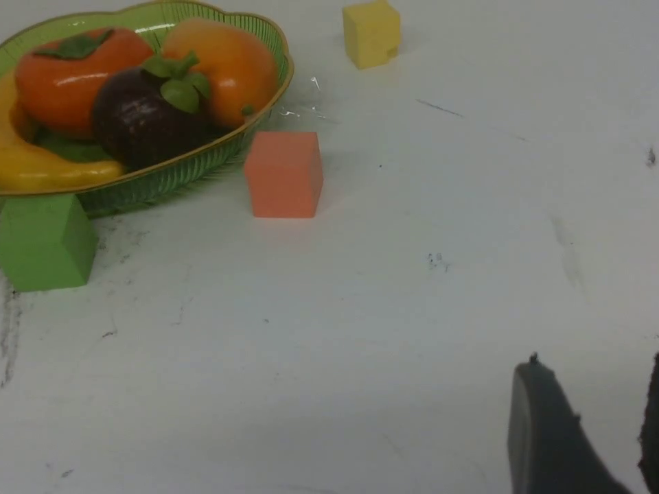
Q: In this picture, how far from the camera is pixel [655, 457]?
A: 11.6 cm
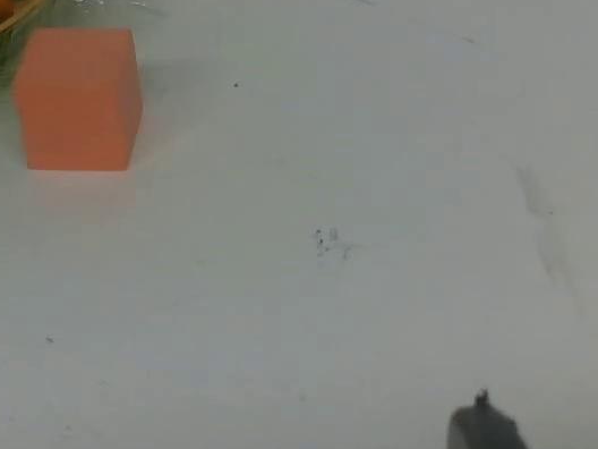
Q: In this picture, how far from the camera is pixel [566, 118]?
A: 39.7 cm
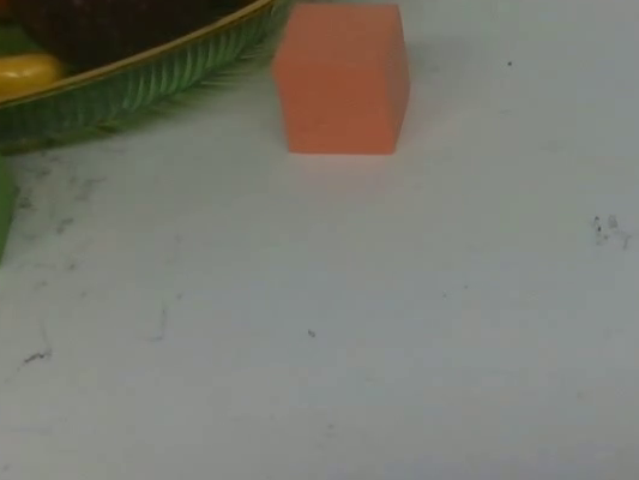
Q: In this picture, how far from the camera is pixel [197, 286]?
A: 33.8 cm
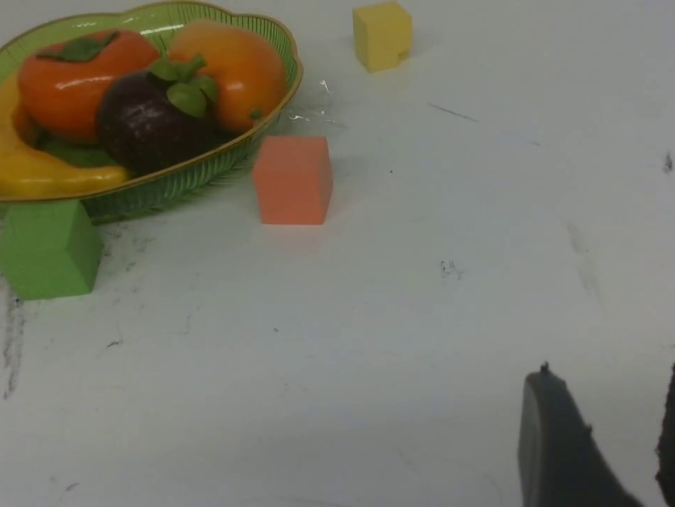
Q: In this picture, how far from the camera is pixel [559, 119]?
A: 43.9 cm
